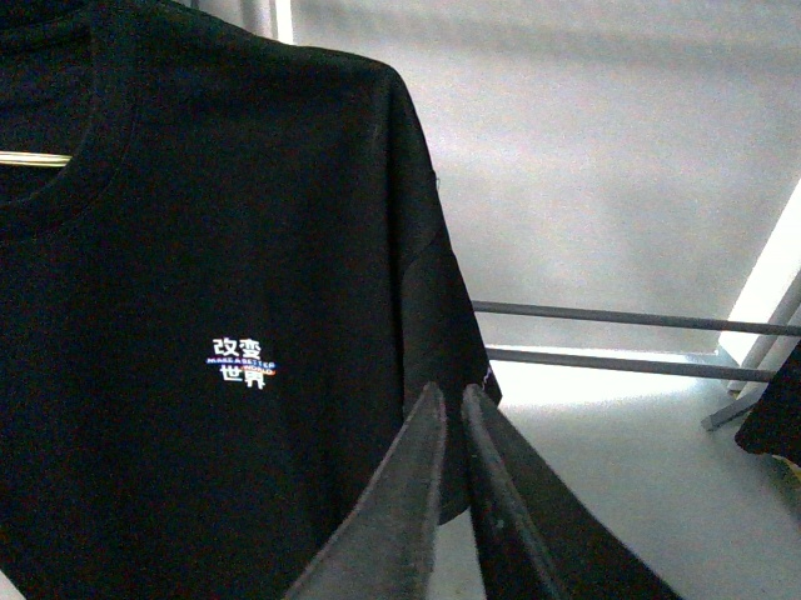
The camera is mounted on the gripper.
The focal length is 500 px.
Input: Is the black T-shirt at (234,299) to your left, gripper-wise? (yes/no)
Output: yes
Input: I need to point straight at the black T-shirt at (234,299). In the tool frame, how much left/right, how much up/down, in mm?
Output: left 113 millimeters, down 85 millimeters
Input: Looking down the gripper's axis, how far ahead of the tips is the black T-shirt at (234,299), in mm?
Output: around 193 millimeters
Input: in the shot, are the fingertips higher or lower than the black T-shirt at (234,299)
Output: lower
